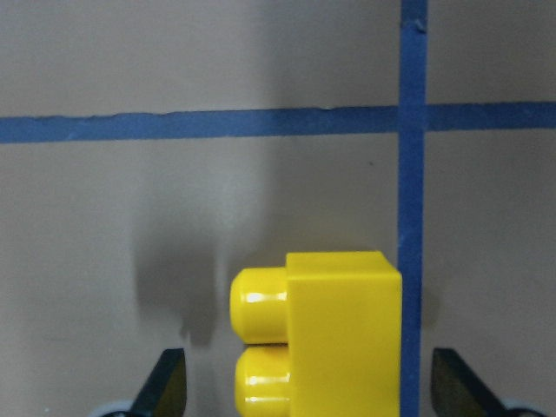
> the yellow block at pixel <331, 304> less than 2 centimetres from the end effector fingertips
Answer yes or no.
no
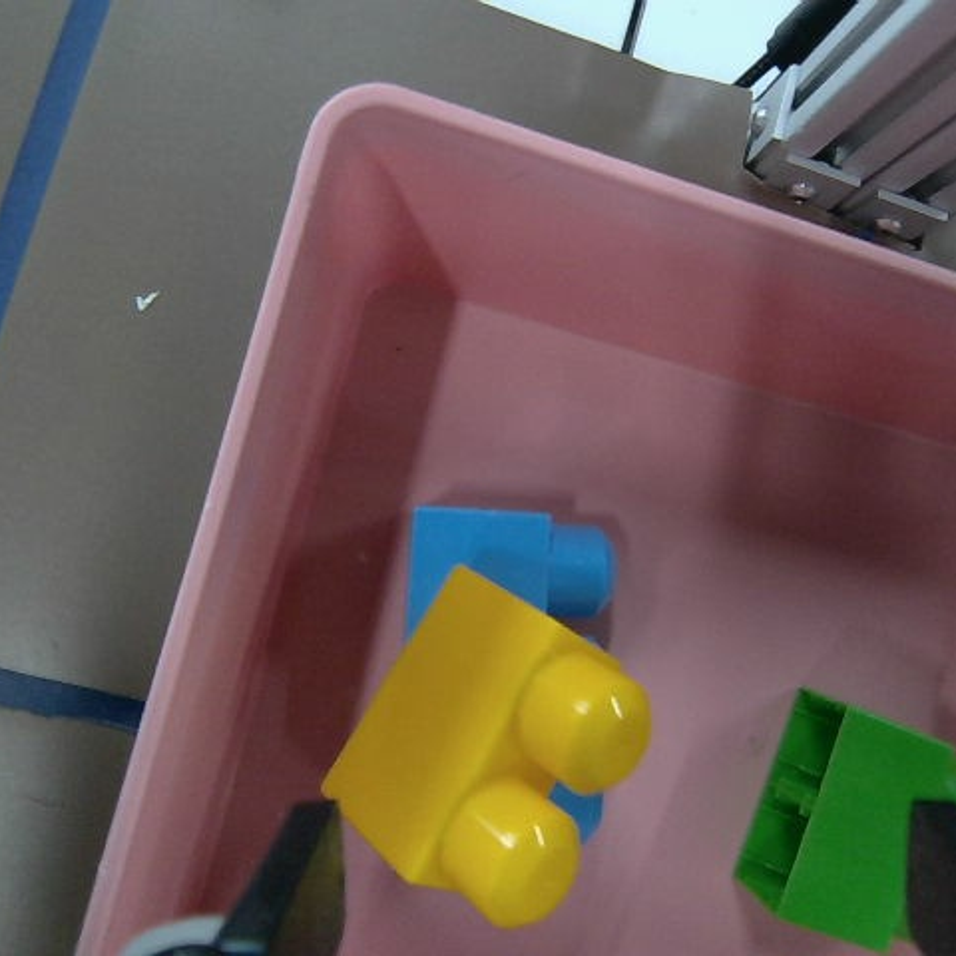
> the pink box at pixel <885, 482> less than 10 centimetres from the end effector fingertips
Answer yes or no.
no
